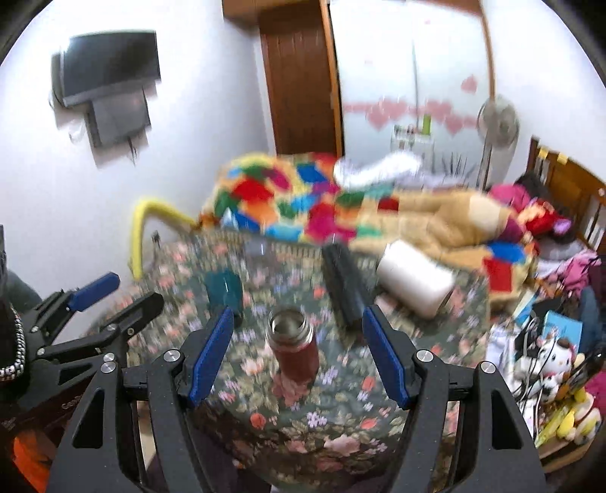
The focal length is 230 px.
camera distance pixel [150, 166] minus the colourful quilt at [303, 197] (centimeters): 24.4
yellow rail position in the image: [140, 228]
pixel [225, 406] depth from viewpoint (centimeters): 27.9
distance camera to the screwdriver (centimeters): Screwdriver not found.
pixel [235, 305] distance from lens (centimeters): 38.4
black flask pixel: [343, 284]
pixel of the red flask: [294, 349]
